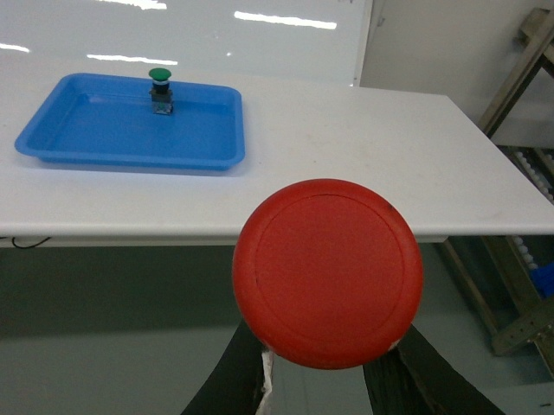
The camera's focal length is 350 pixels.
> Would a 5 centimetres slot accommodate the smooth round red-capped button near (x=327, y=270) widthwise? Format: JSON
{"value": true}
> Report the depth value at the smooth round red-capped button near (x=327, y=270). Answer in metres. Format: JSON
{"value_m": 0.067}
